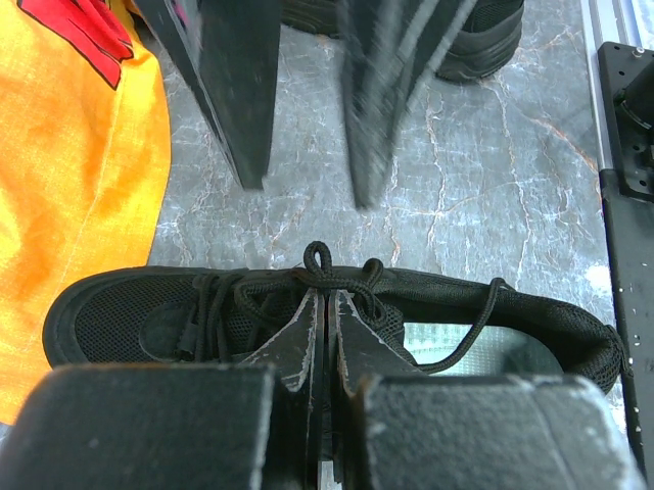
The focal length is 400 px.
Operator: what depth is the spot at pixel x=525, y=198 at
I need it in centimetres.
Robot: It's about 33.0 centimetres away.
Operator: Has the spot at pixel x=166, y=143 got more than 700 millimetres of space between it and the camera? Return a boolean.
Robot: False
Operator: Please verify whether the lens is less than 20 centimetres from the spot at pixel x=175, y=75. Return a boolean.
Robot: False
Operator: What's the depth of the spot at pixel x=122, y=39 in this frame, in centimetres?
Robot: I'd estimate 29.8 centimetres.
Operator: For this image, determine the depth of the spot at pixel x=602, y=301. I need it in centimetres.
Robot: Around 29.3 centimetres.
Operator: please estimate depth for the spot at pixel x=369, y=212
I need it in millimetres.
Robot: Approximately 309 millimetres.
